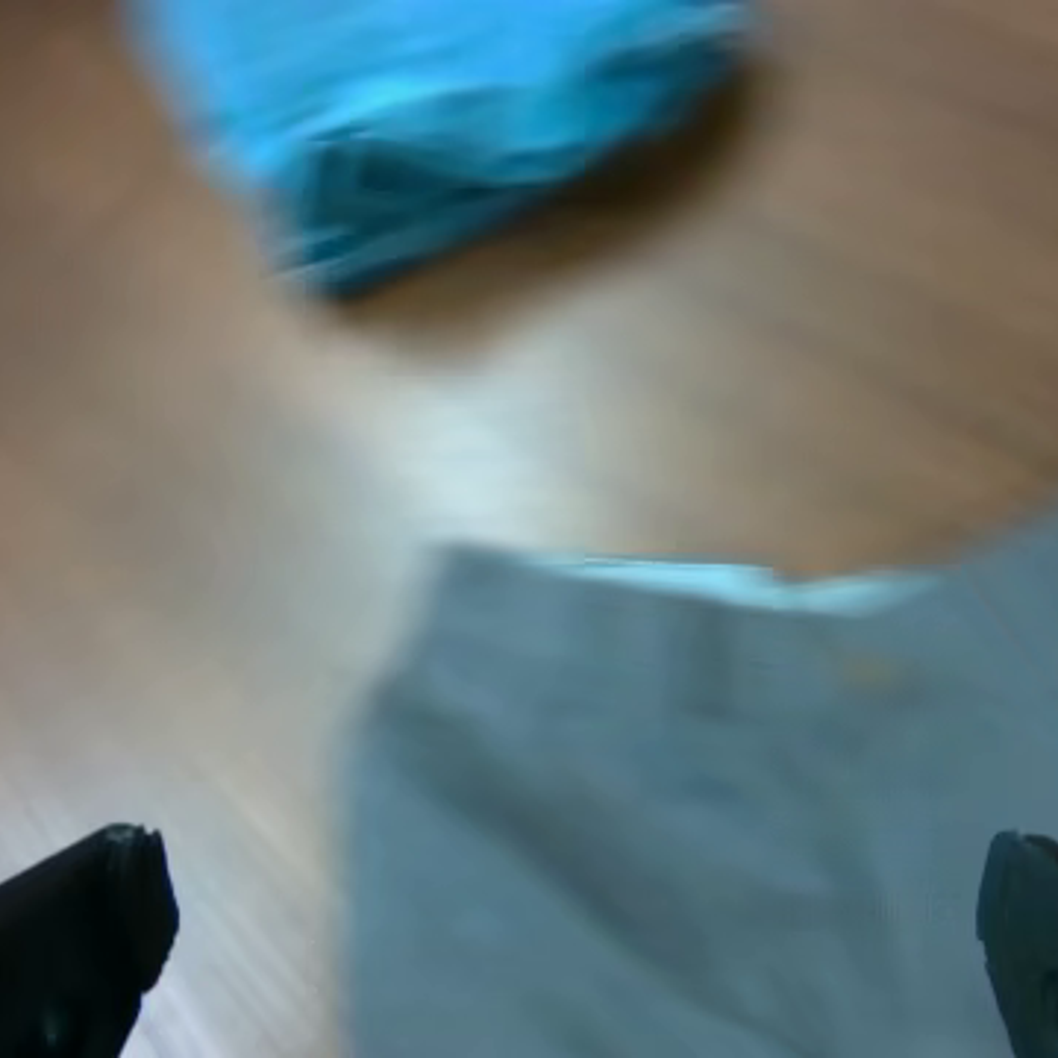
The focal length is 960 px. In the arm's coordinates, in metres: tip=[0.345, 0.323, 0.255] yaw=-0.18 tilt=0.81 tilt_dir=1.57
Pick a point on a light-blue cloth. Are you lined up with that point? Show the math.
Light-blue cloth: pixel (392, 119)
Spot straight below the gripper: (710, 887)
Gap right in the image ≈ -0.118 m
Gap up in the image ≈ 0.304 m
Image right, in the arm's axes = (cos(yaw), sin(yaw)) = (cos(-0.18), sin(-0.18)) = (0.984, -0.179)
Image up, in the arm's axes = (-sin(yaw), cos(yaw)) = (0.179, 0.984)
Move = gap right × image right + gap up × image up = -0.118 × (0.984, -0.179) + 0.304 × (0.179, 0.984) = (-0.062, 0.320) m
New position = tip + move = (0.345, 0.323) + (-0.062, 0.320) = (0.283, 0.643) m
Distance to move = √((-0.062)² + 0.320²) = 0.326 m
Lined up (within 0.02 m)? 0.326 ≥ 0.02, so no
